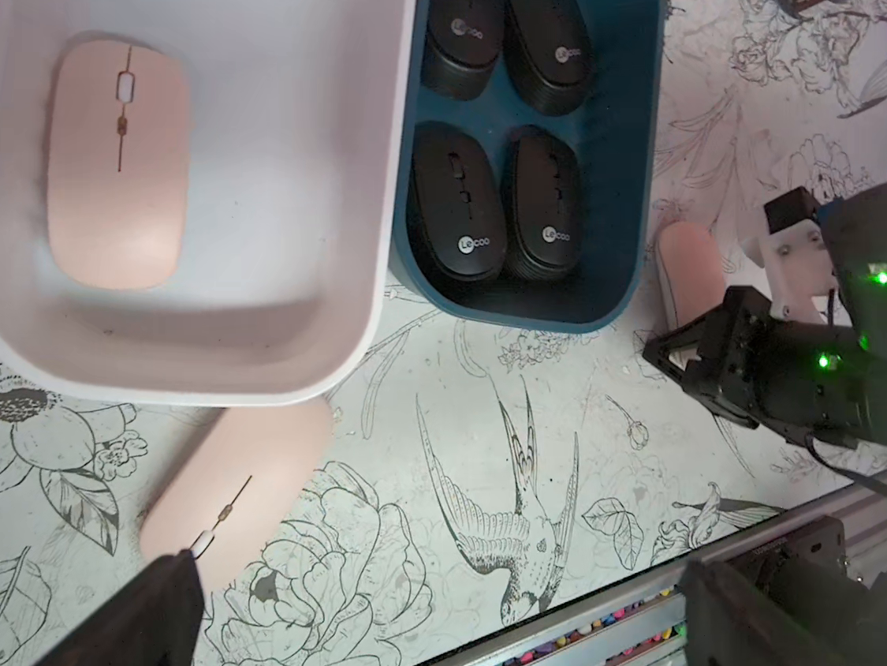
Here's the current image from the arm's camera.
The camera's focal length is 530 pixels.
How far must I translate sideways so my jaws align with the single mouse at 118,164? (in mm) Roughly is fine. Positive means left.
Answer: 154
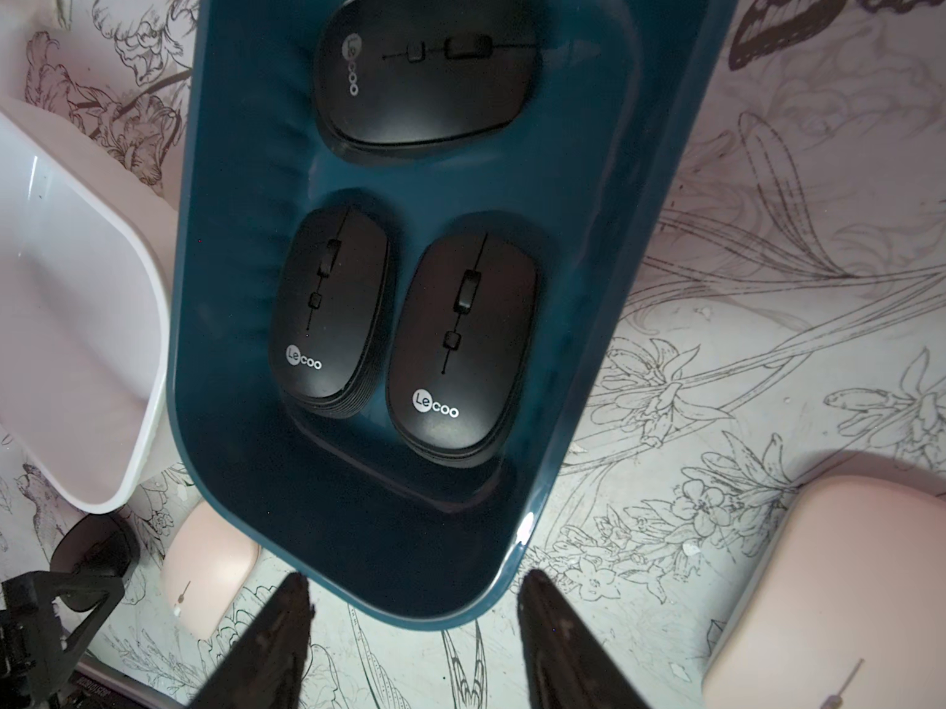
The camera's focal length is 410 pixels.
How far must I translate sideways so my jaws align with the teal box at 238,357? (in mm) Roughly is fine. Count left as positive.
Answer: 91
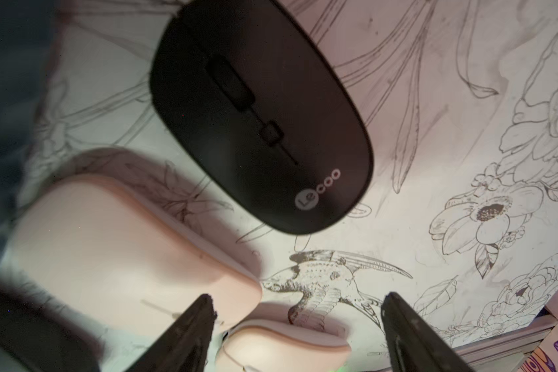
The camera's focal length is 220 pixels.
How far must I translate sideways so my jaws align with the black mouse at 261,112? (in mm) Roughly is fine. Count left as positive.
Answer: 13
